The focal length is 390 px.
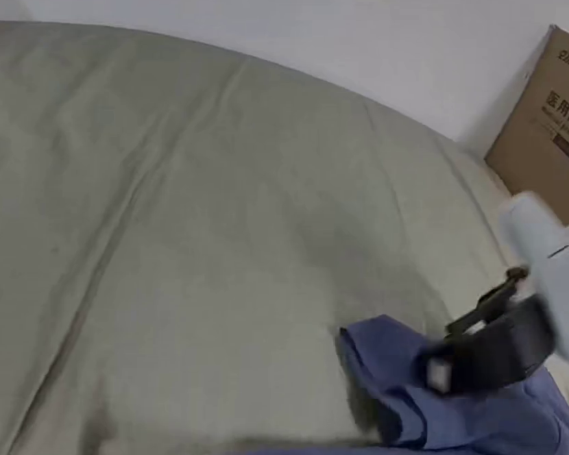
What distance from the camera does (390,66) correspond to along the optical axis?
96.8cm

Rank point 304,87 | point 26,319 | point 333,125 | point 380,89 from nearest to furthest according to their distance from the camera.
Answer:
point 26,319
point 333,125
point 304,87
point 380,89

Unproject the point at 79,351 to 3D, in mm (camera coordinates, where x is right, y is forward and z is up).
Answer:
(-109, 182, -67)

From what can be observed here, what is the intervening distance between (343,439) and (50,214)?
0.26m

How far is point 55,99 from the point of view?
0.40 m

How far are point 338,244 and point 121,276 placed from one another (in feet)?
0.68

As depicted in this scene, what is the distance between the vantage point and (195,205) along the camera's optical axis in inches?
12.85

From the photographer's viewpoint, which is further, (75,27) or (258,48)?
(258,48)

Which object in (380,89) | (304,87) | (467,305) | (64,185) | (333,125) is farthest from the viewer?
(380,89)

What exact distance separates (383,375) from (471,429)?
8.4 cm

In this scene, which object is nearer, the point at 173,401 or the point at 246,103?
the point at 173,401

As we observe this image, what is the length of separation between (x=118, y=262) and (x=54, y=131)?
0.20 metres

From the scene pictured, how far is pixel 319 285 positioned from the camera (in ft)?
1.03

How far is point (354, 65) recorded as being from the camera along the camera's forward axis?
0.95 metres

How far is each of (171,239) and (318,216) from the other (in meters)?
0.16

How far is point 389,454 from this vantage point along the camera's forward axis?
0.20m

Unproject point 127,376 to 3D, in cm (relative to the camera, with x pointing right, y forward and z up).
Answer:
(-8.2, 18.5, -7.9)

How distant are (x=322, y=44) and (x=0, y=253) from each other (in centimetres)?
89.0

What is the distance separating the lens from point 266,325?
256mm

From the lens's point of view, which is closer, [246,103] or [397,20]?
[246,103]

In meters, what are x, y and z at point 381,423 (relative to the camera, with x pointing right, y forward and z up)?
(0.071, 0.234, -0.121)

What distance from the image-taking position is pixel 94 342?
0.624 ft

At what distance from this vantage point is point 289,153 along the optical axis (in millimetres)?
487
